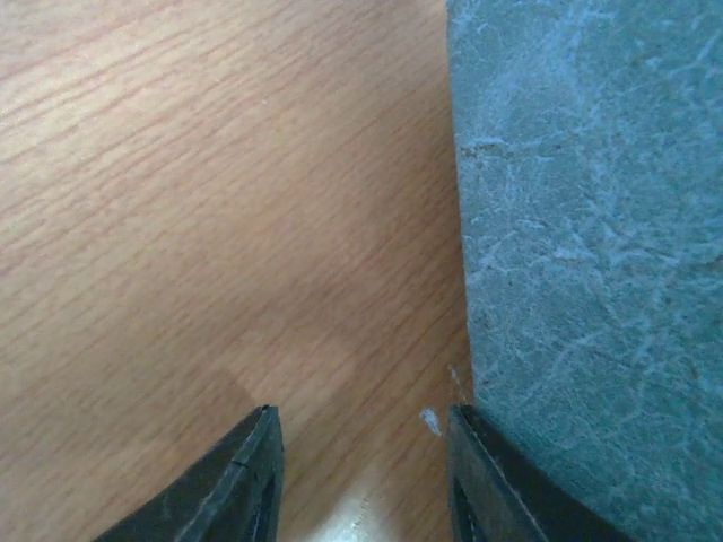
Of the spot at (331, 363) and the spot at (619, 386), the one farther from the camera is the spot at (331, 363).
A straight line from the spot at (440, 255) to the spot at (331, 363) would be 4.1 centimetres long.
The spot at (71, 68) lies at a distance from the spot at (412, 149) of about 8.0 centimetres.
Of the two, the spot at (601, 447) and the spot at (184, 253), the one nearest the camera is the spot at (601, 447).
